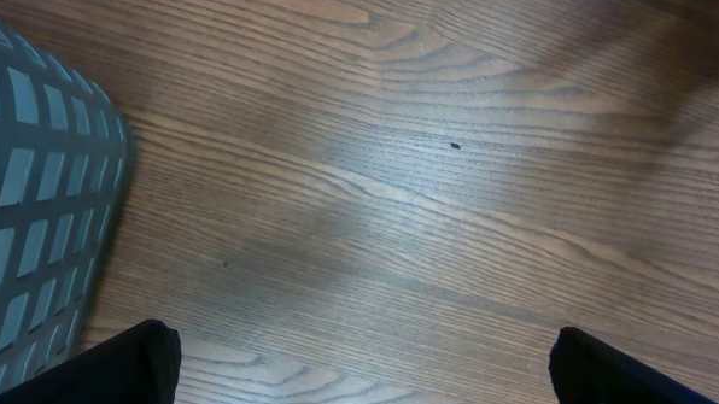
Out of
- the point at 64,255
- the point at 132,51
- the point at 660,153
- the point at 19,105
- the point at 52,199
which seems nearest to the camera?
the point at 19,105

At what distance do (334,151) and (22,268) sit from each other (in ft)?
0.656

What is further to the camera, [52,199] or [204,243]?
[204,243]

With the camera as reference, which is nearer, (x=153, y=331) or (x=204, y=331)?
(x=153, y=331)

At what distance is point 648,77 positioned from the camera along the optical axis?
0.326m

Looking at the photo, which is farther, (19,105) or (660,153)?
(660,153)

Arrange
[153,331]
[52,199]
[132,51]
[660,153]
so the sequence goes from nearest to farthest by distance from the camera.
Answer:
[153,331] → [52,199] → [132,51] → [660,153]

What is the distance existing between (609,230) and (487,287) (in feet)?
0.386

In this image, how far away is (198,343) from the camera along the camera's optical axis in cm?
31.0

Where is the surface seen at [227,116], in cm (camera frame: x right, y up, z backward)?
(-10.1, 6.5, -30.0)

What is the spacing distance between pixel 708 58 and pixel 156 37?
45.1cm

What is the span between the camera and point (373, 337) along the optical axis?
321 mm

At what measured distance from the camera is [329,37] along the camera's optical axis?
11.91 inches

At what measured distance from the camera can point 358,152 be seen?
1.016 feet

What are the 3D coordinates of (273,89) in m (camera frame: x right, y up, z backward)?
(-0.066, 0.086, -0.301)

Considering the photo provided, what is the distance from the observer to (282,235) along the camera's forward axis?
0.309 meters

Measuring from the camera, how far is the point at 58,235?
0.654 ft

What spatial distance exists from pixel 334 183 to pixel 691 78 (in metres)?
0.317

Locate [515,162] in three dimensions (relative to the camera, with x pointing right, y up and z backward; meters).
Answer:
(0.129, 0.033, -0.321)

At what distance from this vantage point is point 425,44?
309 millimetres

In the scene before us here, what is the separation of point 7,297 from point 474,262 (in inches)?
11.55

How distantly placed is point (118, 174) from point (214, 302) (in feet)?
0.387

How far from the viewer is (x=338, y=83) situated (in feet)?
1.001
